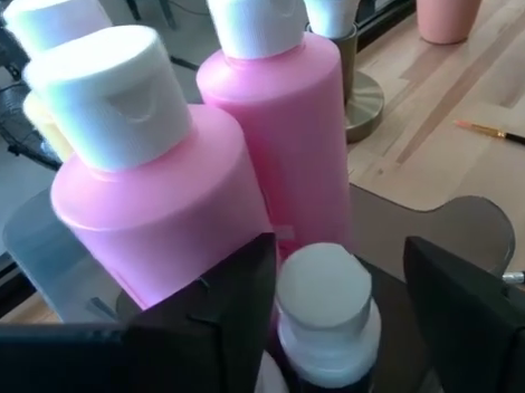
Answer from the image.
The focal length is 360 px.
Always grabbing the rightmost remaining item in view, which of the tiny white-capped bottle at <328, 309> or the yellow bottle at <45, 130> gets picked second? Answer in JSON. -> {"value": "the yellow bottle"}
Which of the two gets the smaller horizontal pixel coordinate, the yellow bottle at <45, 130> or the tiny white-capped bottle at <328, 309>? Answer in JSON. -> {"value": "the yellow bottle"}
